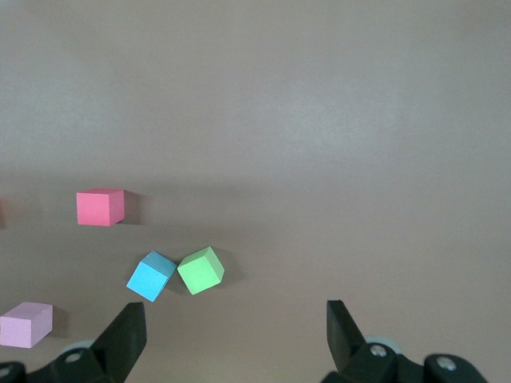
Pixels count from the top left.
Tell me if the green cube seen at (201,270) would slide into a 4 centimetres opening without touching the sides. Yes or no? no
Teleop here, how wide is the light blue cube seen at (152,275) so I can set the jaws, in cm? approximately 6.0 centimetres
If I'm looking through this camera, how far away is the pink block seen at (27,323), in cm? approximately 58.2 centimetres
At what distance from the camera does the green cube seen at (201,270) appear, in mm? approximately 562 millimetres
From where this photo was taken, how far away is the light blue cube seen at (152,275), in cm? approximately 56.6 centimetres
